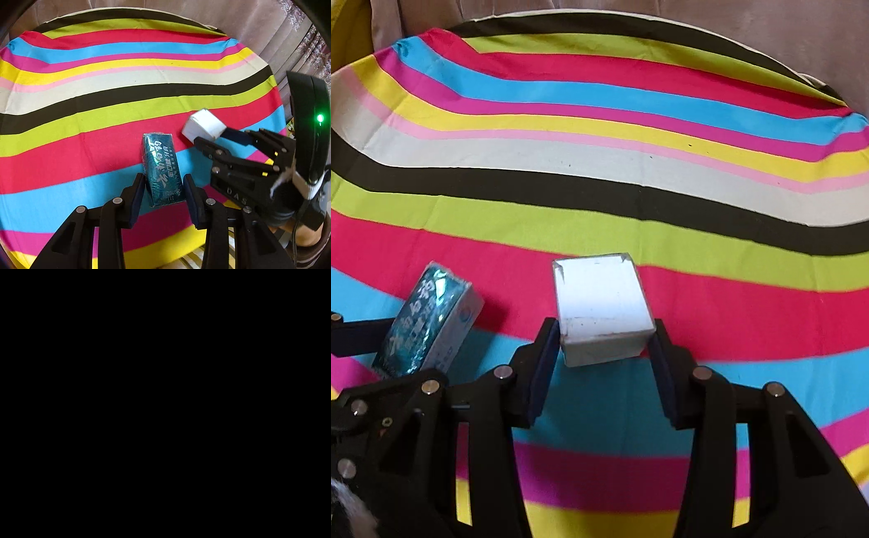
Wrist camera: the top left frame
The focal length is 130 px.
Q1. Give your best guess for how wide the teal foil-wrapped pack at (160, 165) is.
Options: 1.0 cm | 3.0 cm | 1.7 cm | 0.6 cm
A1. 3.0 cm

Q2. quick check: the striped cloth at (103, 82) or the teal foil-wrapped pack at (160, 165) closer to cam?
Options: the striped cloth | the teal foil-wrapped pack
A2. the teal foil-wrapped pack

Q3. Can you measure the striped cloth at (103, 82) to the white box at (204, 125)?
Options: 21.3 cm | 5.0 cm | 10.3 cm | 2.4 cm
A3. 21.3 cm

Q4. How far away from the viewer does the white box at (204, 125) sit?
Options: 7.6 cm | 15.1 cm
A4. 15.1 cm

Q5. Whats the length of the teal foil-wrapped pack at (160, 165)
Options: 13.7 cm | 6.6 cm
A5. 6.6 cm

